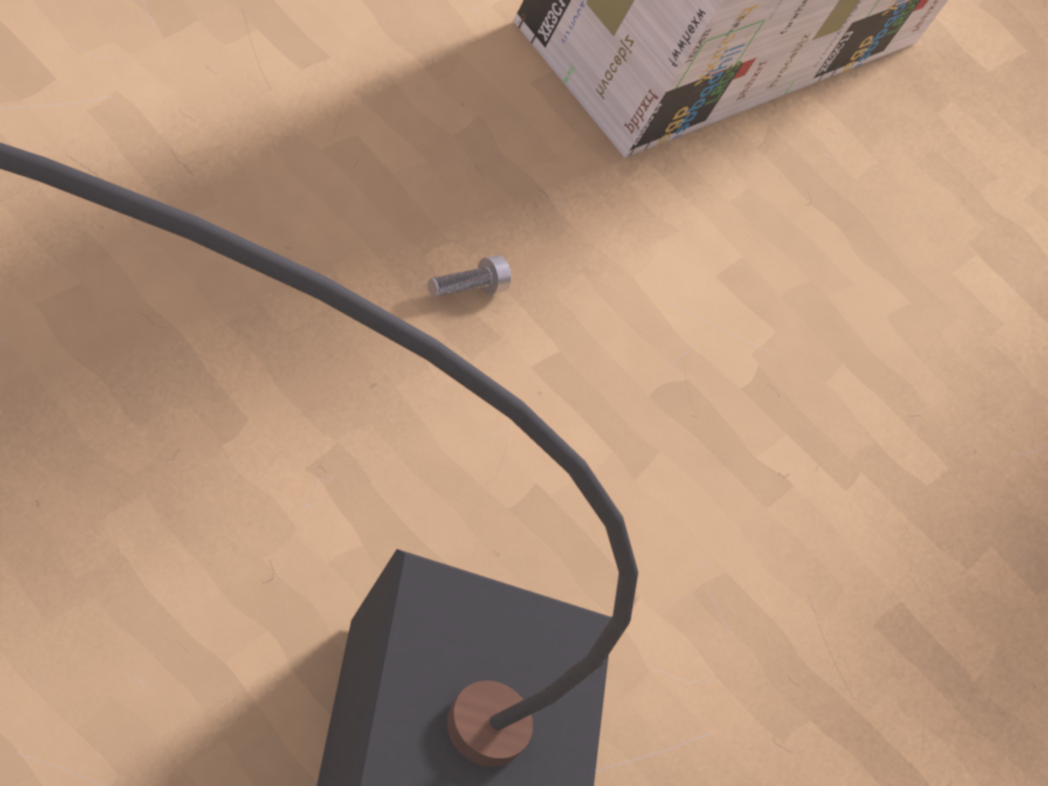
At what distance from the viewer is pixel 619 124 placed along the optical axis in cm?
66.2

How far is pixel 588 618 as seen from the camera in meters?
0.506

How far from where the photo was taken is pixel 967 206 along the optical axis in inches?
28.26

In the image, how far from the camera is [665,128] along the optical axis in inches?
26.27

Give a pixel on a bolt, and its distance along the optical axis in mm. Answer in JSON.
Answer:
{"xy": [483, 277], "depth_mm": 604}

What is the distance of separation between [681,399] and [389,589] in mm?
156

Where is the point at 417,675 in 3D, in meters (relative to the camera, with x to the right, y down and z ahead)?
(-0.025, 0.067, 0.479)

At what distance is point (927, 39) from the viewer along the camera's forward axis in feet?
2.507

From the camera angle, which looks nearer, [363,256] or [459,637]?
[459,637]

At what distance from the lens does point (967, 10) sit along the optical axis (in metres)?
0.784

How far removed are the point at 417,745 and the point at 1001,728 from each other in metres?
0.206

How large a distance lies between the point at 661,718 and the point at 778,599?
60 millimetres

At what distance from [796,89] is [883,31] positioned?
0.040m

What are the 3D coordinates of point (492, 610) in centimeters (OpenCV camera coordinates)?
(-0.8, 5.4, 49.7)

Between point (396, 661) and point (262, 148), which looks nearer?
point (396, 661)

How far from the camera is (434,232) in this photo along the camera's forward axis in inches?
24.33

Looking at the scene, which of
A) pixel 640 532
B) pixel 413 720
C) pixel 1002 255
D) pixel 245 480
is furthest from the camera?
pixel 1002 255

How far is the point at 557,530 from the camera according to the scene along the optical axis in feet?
1.877
